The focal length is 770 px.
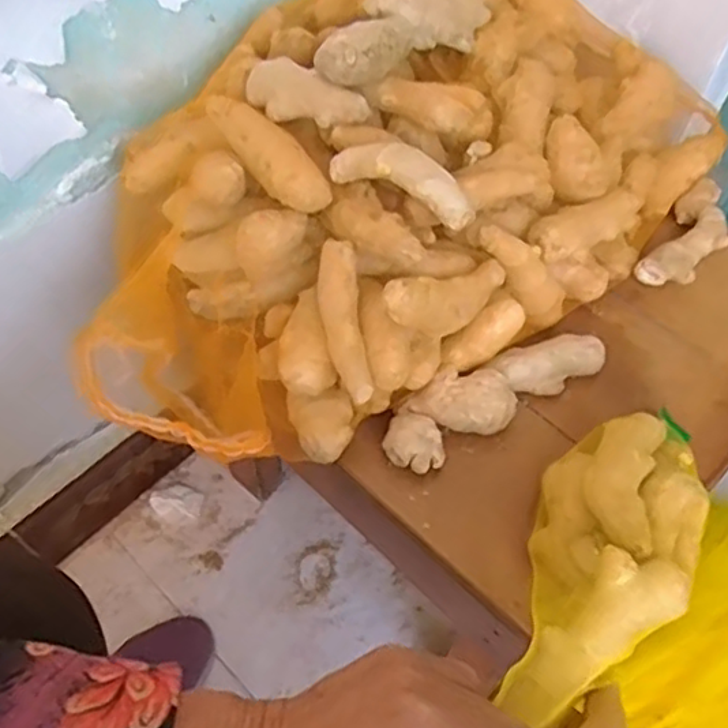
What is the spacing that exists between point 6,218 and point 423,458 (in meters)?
0.338

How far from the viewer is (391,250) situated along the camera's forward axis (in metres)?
0.445

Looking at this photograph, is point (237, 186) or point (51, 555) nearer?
point (237, 186)

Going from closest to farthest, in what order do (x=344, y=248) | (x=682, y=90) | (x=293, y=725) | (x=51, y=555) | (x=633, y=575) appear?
1. (x=293, y=725)
2. (x=633, y=575)
3. (x=344, y=248)
4. (x=682, y=90)
5. (x=51, y=555)

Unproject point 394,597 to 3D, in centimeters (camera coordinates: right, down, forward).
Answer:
(3.3, 25.4, 83.4)

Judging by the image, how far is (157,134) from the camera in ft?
1.707

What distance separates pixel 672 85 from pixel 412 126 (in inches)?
8.61

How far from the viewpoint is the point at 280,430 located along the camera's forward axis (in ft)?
1.582

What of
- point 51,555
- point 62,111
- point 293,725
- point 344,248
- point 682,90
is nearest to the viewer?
point 293,725

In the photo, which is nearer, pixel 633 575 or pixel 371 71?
pixel 633 575

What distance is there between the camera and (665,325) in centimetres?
53.9

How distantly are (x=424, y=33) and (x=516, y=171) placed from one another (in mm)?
110

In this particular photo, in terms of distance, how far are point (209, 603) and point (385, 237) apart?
0.528m

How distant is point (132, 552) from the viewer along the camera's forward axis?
867mm

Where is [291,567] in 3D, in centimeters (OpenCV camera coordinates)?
(-8.1, 22.5, 84.8)

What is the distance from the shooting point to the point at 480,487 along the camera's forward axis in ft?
1.550

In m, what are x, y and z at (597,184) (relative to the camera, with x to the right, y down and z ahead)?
(0.161, -0.123, 0.530)

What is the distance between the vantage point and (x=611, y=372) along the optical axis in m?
0.516

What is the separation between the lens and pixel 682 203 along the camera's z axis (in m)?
0.578

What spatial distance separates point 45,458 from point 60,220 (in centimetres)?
27.1

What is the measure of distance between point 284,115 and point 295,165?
0.046 m

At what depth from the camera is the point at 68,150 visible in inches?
21.34

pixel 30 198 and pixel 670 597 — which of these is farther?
pixel 30 198
